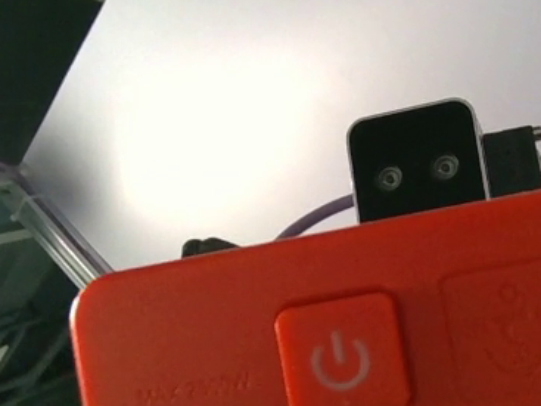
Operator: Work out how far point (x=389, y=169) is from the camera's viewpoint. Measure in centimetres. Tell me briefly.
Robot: Roughly 19.9 cm from the viewpoint.
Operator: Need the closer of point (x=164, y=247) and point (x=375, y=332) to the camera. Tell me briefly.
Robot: Point (x=375, y=332), it seems.
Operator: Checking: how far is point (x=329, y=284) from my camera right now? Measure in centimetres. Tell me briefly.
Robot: 6.2 cm.
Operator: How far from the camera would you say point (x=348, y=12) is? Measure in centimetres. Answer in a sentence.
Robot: The camera is 60.8 cm from point (x=348, y=12).
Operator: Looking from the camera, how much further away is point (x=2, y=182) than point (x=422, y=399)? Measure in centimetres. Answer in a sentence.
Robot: That's about 77.0 cm.
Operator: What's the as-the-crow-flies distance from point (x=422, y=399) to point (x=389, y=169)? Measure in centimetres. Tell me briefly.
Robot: 14.6 cm or so.
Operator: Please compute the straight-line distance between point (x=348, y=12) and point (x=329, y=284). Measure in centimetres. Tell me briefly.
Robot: Straight line: 58.2 cm.
